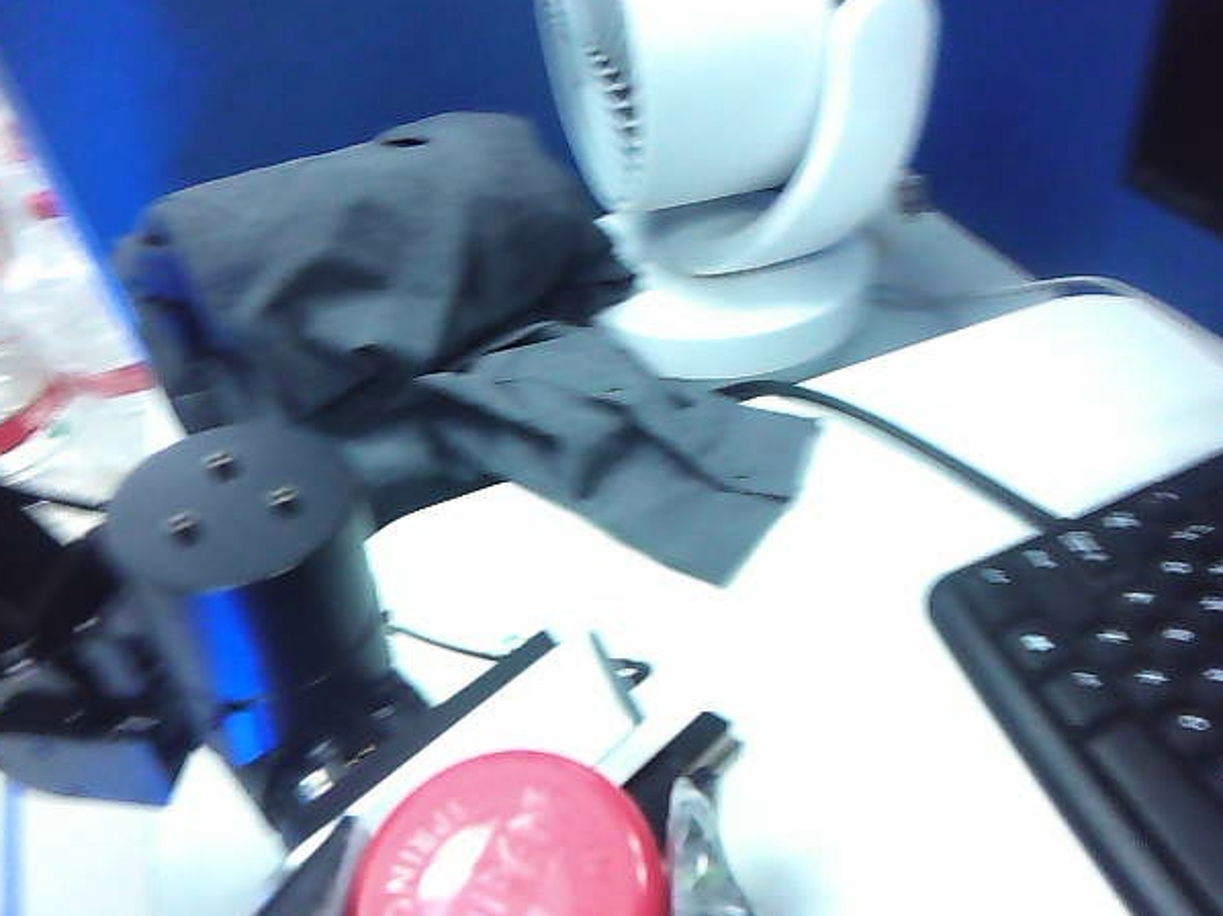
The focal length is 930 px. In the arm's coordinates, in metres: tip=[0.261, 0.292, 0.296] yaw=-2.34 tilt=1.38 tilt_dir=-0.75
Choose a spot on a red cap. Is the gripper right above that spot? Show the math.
Red cap: at (508, 849)
Where the gripper would land: (518, 829)
Gap right in the picture ≈ -0.001 m
Gap up in the picture ≈ -0.004 m
Picture right, in the arm's axes = (cos(yaw), sin(yaw)) = (cos(-2.34), sin(-2.34)) = (-0.696, -0.718)
Picture up, in the arm's axes = (-sin(yaw), cos(yaw)) = (0.718, -0.696)
Move = gap right × picture right + gap up × picture up = -0.001 × (-0.696, -0.718) + (-0.004) × (0.718, -0.696) = (-0.002, 0.004) m
New position = tip + move = (0.261, 0.292) + (-0.002, 0.004) = (0.259, 0.296) m
Length of the move = √((-0.002)² + 0.004²) = 0.004 m
Lined up (within 0.02 m)? 0.004 < 0.02, so yes
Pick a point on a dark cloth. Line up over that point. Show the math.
Dark cloth: at (391, 266)
Where the gripper would land: (518, 829)
Gap right in the picture ≈ -0.117 m
Gap up in the picture ≈ 0.352 m
Picture right, in the arm's axes = (cos(yaw), sin(yaw)) = (cos(-2.34), sin(-2.34)) = (-0.696, -0.718)
Picture up, in the arm's axes = (-sin(yaw), cos(yaw)) = (0.718, -0.696)
Move = gap right × picture right + gap up × picture up = -0.117 × (-0.696, -0.718) + 0.352 × (0.718, -0.696) = (0.334, -0.161) m
New position = tip + move = (0.261, 0.292) + (0.334, -0.161) = (0.595, 0.131) m
Length of the move = √(0.334² + (-0.161)²) = 0.371 m
Lined up already (within 0.02 m)? 0.371 ≥ 0.02, so no
